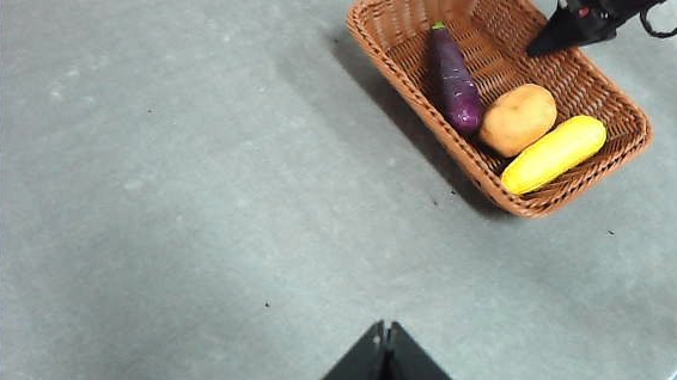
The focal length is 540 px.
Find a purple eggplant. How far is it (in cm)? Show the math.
Position in the image: (461, 98)
Opposite edges: (438, 81), (469, 74)
Size in pixels = √((469 - 438)² + (81 - 74)²) = 32 px
True size ≈ 3.3 cm
Distance = focal length · true size / size in pixels = 540 · 3.3 / 32 = 55.7 cm
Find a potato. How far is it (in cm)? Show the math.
Position in the image: (524, 112)
Opposite edges: (485, 142), (551, 94)
Size in pixels = √((551 - 485)² + (142 - 94)²) = 82 px
True size ≈ 8.1 cm
Distance = focal length · true size / size in pixels = 540 · 8.1 / 82 = 53.3 cm
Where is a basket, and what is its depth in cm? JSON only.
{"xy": [492, 20], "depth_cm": 63.3}
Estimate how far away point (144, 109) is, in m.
0.543
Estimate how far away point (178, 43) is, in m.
0.599
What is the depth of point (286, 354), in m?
0.433
